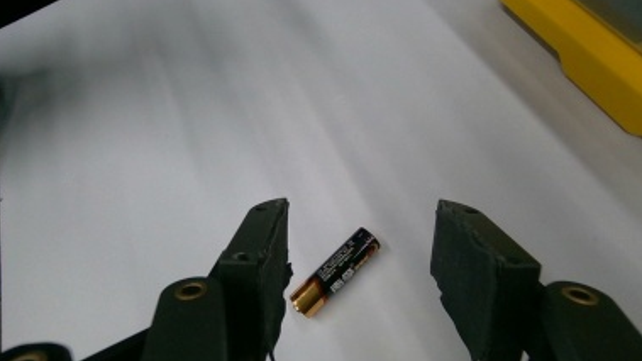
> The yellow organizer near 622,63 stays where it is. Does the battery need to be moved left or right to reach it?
right
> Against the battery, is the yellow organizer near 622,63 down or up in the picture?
up
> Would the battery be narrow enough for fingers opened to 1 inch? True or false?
True
